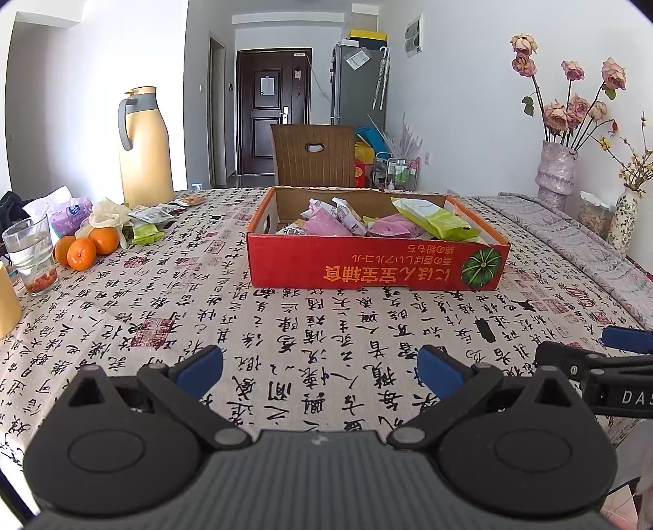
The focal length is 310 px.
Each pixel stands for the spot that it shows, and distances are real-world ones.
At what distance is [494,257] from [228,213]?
49.8cm

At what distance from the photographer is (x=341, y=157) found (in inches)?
52.20

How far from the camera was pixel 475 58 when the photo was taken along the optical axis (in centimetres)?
114.5

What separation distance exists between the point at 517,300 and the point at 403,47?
2.755m

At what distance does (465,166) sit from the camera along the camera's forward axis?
1465 mm

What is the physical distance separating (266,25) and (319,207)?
486.0 cm

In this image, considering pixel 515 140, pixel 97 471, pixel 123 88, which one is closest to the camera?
pixel 97 471

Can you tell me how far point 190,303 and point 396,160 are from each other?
2028mm

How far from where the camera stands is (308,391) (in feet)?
0.746

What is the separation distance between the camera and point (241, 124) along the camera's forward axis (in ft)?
14.117

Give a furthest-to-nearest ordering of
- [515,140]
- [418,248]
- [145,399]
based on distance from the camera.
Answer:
[515,140] → [418,248] → [145,399]

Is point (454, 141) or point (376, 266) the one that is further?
point (454, 141)

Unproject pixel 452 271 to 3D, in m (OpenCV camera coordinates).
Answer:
(0.161, -0.001, 0.349)

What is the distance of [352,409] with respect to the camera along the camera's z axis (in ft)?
0.695

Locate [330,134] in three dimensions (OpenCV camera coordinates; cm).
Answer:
(4.4, -63.3, 129.4)

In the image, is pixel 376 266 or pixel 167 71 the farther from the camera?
pixel 167 71

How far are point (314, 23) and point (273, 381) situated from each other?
5.076 meters

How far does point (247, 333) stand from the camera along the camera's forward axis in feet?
0.932

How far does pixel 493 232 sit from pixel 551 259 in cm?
23.7

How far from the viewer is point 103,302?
1.014 feet

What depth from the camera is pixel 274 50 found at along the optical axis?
3764 millimetres

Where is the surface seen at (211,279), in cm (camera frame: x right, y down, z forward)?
(-14.0, 0.8, 37.3)

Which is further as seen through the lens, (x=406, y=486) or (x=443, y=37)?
(x=443, y=37)
